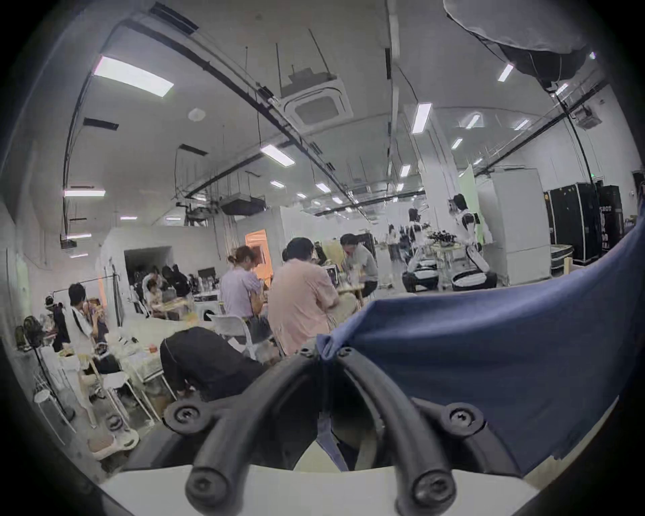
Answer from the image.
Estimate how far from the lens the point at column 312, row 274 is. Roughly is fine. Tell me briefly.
1.2 m or so.
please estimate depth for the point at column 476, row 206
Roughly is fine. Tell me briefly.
Somewhere near 2.5 m.
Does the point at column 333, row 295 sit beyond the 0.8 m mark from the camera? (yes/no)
yes
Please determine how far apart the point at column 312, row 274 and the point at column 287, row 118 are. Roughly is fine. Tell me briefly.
Roughly 2.5 m.
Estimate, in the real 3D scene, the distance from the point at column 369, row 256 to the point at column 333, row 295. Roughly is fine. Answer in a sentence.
It comes to 1.2 m.
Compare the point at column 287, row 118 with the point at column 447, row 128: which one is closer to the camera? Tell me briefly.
Closer: the point at column 287, row 118
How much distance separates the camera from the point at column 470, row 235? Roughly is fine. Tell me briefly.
Depth: 2.1 m.
